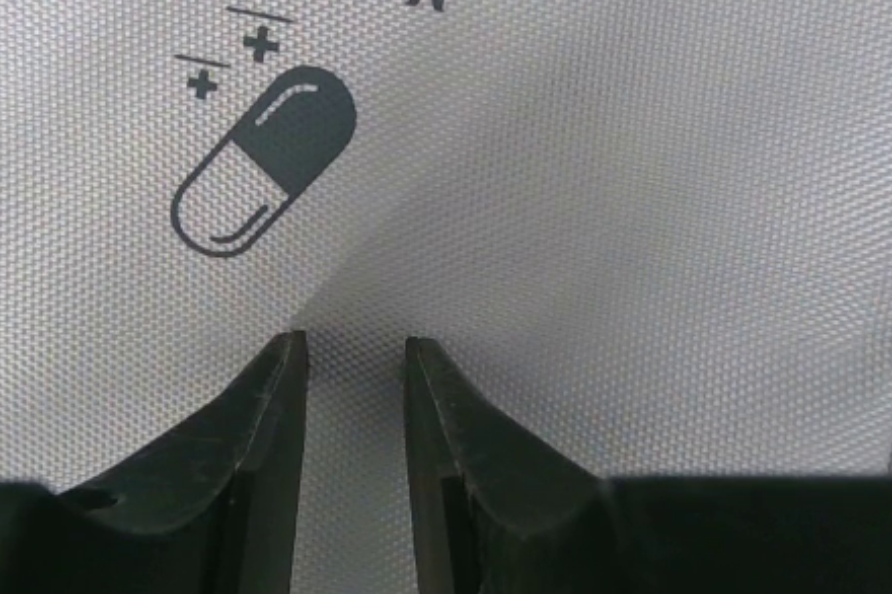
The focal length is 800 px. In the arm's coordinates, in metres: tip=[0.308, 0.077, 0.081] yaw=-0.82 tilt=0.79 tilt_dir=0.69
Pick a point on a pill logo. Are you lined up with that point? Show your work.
Pill logo: at (299, 126)
Spot straight below the gripper: (354, 353)
Offset right in the picture ≈ -0.010 m
Offset up in the picture ≈ 0.042 m
Picture right, in the arm's axes = (cos(yaw), sin(yaw)) = (cos(-0.82), sin(-0.82)) = (0.682, -0.731)
Picture up, in the arm's axes = (-sin(yaw), cos(yaw)) = (0.731, 0.682)
Move = offset right · picture right + offset up · picture up = -0.010 · (0.682, -0.731) + 0.042 · (0.731, 0.682) = (0.024, 0.036) m
Goal = tip + move = (0.308, 0.077) + (0.024, 0.036) = (0.332, 0.113) m
Distance to move = √(0.024² + 0.036²) = 0.043 m
Lined up (within 0.02 m)? 0.043 ≥ 0.02, so no
